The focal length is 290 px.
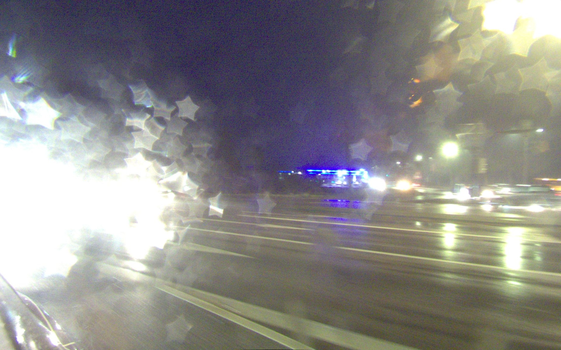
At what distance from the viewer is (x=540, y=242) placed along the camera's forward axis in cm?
685

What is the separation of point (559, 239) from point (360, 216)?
6139 mm

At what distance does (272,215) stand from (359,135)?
2503cm

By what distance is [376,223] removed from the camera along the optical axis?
391 inches

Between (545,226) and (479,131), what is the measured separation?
1567cm

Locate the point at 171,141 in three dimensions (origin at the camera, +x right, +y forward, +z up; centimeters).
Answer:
(-1927, 5364, 578)

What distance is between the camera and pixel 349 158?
35.2 m

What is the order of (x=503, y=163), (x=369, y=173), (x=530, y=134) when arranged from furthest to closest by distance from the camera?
1. (x=503, y=163)
2. (x=369, y=173)
3. (x=530, y=134)

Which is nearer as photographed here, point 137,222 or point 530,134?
point 137,222

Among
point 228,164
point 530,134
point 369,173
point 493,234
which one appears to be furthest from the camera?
point 228,164

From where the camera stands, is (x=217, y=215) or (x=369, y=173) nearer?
(x=217, y=215)

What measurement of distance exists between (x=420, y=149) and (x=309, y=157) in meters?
42.7

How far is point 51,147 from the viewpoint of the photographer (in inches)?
2837

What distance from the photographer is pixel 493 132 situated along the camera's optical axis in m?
22.4

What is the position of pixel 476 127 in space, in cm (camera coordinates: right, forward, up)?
(1562, 2272, 350)

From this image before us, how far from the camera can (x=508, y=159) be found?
60866mm

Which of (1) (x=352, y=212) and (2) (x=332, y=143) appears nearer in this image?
(1) (x=352, y=212)

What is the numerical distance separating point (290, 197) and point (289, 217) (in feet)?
59.0

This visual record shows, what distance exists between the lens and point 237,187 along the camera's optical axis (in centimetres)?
3529

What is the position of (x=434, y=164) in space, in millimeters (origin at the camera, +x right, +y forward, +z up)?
(12762, 23544, 784)

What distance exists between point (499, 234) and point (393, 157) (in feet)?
107

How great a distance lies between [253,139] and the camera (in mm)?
45906

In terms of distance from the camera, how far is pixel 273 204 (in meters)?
16.3
